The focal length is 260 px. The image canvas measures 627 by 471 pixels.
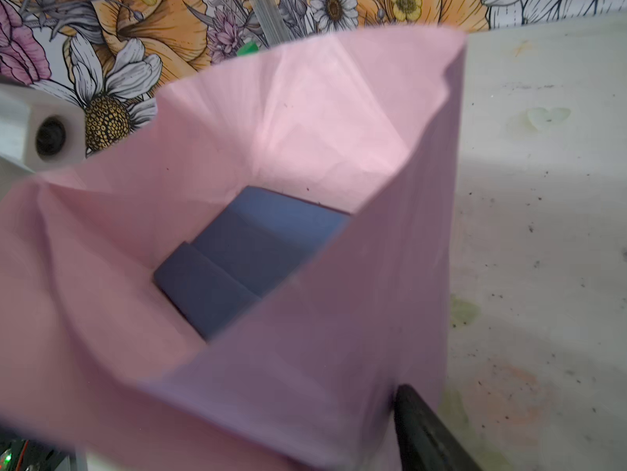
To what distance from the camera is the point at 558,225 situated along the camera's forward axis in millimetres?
203

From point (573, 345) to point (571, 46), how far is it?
1.092 feet

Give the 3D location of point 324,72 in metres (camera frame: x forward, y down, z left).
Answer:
(0.089, -0.050, -0.004)

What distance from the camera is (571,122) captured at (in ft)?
0.824

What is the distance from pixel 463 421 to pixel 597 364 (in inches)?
3.31

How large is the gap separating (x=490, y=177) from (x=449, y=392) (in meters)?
0.188

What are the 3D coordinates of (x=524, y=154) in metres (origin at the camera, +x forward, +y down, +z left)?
(0.252, -0.072, -0.201)

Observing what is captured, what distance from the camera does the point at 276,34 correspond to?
709mm

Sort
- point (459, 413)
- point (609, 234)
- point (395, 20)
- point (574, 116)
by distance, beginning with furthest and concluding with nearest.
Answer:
point (395, 20), point (574, 116), point (609, 234), point (459, 413)

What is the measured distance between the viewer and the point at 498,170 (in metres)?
0.254

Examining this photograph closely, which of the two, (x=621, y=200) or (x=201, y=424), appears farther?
(x=621, y=200)

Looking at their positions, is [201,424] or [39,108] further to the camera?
[39,108]

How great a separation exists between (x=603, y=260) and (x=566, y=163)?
0.093m

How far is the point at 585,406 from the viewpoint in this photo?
14.2 centimetres

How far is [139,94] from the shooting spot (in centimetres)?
56.7

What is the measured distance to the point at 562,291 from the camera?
177 mm

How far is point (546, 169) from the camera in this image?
234mm

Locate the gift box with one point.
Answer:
[250, 261]
